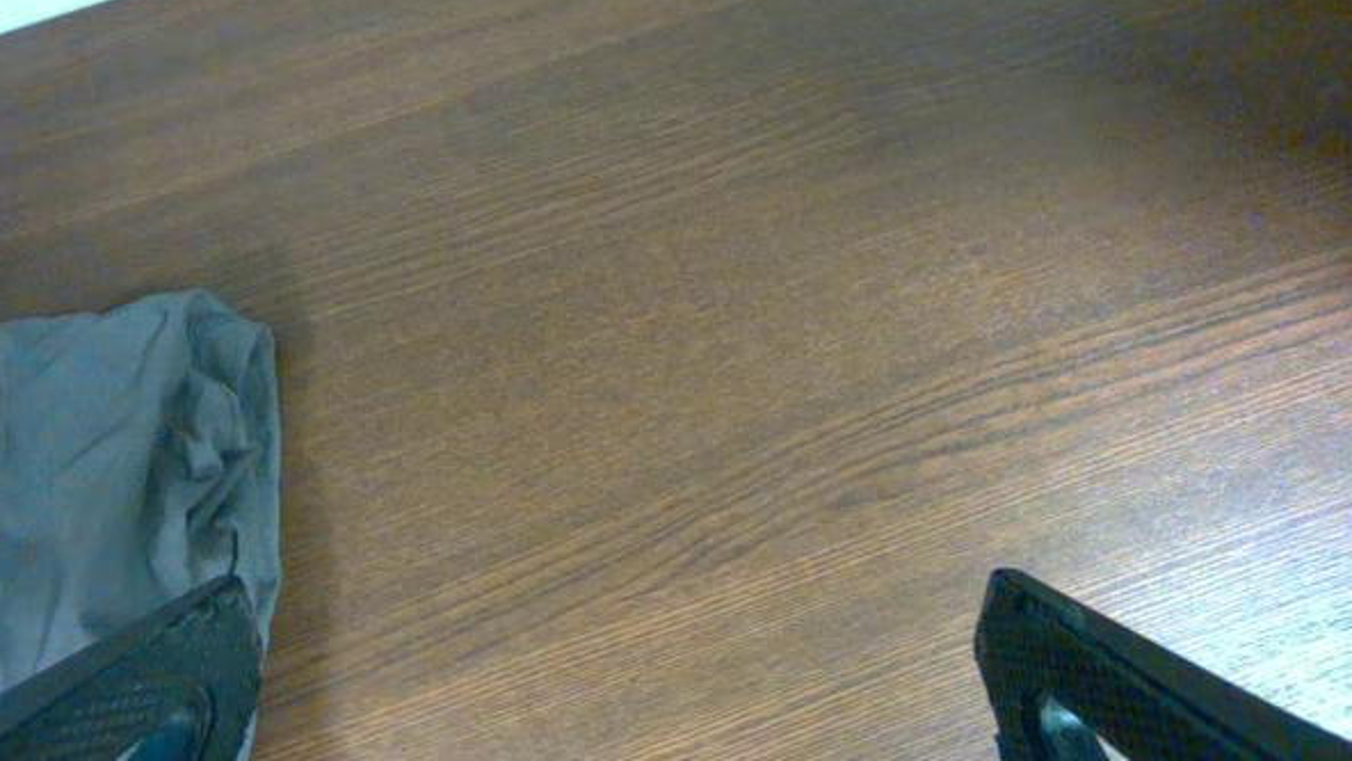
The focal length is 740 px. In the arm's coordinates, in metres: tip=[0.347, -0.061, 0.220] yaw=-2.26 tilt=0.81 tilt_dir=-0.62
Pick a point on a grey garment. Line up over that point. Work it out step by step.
Grey garment: at (85, 433)
Spot straight below the gripper: (658, 618)
Offset right in the image ≈ -0.231 m
Offset up in the image ≈ 0.068 m
Image right, in the arm's axes = (cos(yaw), sin(yaw)) = (cos(-2.26), sin(-2.26)) = (-0.636, -0.772)
Image up, in the arm's axes = (-sin(yaw), cos(yaw)) = (0.772, -0.636)
Move = offset right · image right + offset up · image up = -0.231 · (-0.636, -0.772) + 0.068 · (0.772, -0.636) = (0.199, 0.135) m
New position = tip + move = (0.347, -0.061) + (0.199, 0.135) = (0.546, 0.074) m
Length of the move = √(0.199² + 0.135²) = 0.240 m
Lined up to begin with (within 0.02 m)? 0.240 ≥ 0.02, so no
